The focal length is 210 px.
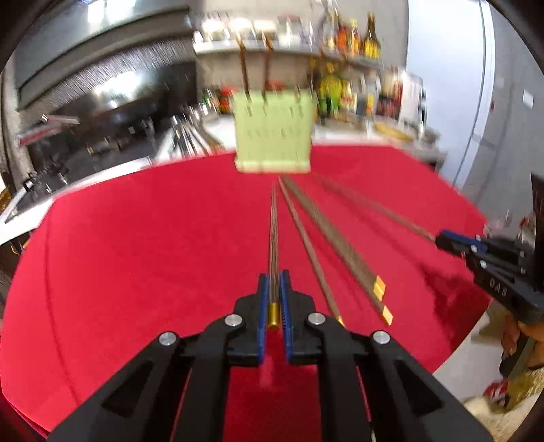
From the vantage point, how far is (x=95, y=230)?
0.788 feet

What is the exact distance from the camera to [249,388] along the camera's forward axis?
0.126 metres

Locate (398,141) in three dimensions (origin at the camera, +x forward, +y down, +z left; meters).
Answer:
(0.596, -0.310, -0.451)

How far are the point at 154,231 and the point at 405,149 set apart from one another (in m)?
0.780

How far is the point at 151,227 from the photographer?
0.249 meters

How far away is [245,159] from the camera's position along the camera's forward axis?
36.4cm

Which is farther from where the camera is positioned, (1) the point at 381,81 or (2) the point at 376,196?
(1) the point at 381,81

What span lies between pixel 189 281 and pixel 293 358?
0.162 metres

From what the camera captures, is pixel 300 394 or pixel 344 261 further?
pixel 344 261

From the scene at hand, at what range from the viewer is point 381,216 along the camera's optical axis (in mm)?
278

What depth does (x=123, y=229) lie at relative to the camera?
244 millimetres

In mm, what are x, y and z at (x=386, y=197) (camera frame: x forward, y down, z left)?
(317, -55, -195)

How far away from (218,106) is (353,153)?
0.529 metres

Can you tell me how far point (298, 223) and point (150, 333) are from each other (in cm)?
20.5

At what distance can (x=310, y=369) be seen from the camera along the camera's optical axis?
137 millimetres

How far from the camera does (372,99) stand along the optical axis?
0.748 m

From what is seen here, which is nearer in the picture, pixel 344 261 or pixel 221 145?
pixel 344 261

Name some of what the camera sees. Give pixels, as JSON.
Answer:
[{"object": "gold end cap", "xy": [273, 316]}]
